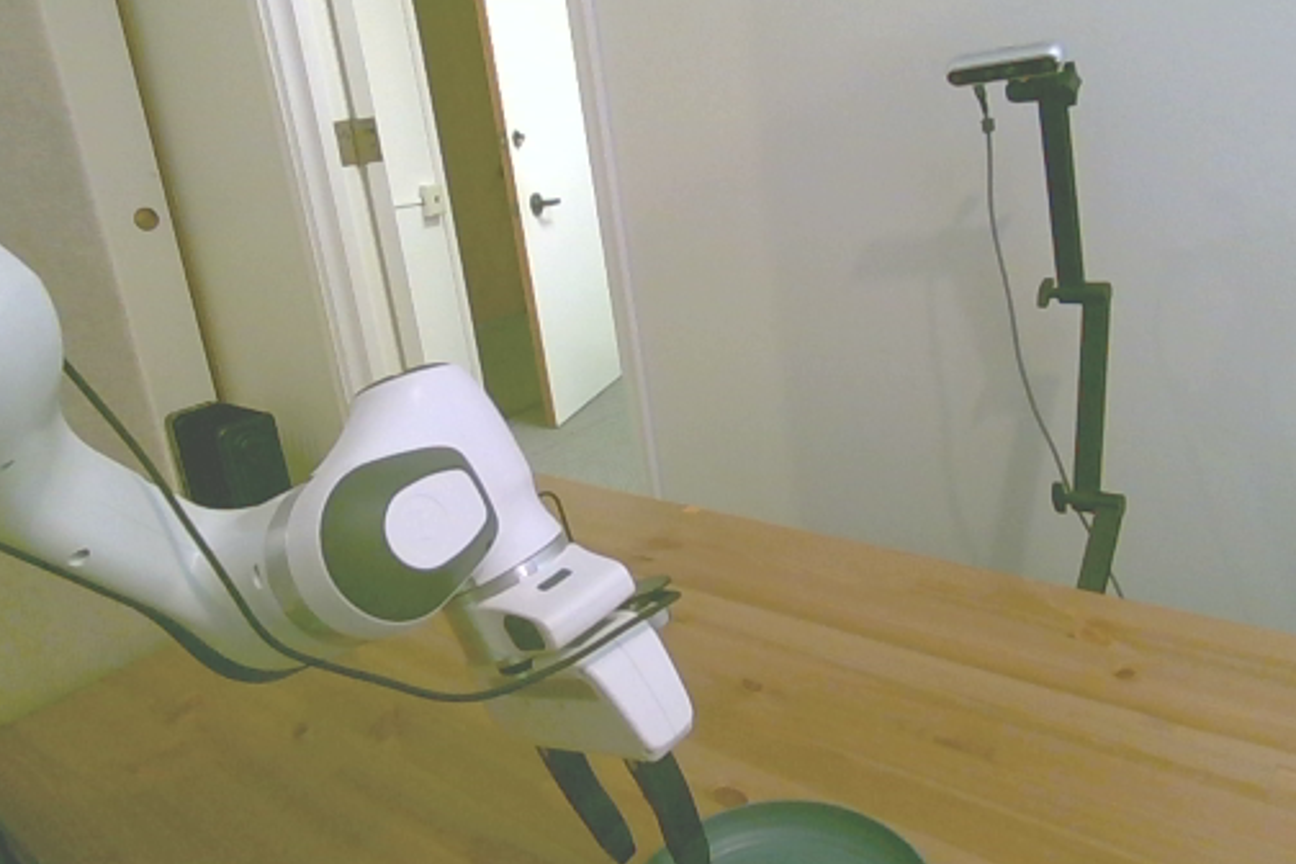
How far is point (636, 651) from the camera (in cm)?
55.9
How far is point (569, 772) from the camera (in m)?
0.663
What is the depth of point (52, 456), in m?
0.484
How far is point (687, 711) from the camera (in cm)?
56.3
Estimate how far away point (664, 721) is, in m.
0.553
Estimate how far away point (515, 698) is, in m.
0.654
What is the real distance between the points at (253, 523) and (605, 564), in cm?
19.5
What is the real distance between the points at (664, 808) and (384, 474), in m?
0.258
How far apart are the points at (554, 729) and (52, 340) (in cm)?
36.5
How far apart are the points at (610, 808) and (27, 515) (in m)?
0.399
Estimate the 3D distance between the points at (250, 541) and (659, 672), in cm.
23.1
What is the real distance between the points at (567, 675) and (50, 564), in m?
0.275
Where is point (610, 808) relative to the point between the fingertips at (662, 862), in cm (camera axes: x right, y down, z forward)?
-3.5, -2.0, 3.2
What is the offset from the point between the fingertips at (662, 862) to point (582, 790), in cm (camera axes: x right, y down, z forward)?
-5.3, -3.6, 2.3
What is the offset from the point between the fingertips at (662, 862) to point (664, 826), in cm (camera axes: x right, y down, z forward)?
0.2, -4.6, -5.0
